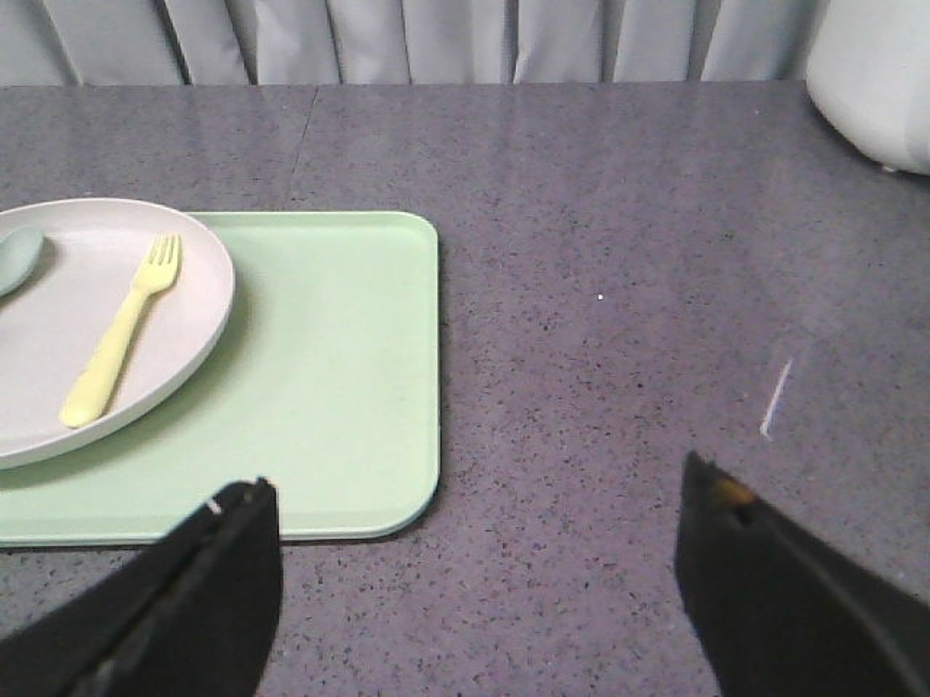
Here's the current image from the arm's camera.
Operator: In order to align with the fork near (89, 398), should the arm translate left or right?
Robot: Left.
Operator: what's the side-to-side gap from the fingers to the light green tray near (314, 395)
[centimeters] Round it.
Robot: Left: 9 cm.
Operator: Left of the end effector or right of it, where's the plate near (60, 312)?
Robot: Left.
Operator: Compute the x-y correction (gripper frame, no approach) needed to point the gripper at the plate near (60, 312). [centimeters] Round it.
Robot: Left: 26 cm, down: 8 cm.
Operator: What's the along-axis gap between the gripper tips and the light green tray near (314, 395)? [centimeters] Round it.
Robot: Approx. 27 cm.
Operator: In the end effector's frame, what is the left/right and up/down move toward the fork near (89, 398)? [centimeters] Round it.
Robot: Left: 21 cm, down: 10 cm.
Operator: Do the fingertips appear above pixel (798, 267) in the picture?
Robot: No.
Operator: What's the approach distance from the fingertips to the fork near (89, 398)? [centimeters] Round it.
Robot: Approx. 26 cm.
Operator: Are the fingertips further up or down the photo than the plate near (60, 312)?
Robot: Down.
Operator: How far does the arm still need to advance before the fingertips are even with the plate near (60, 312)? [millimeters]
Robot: Approx. 330 mm.
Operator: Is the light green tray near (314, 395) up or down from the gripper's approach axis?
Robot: Down.
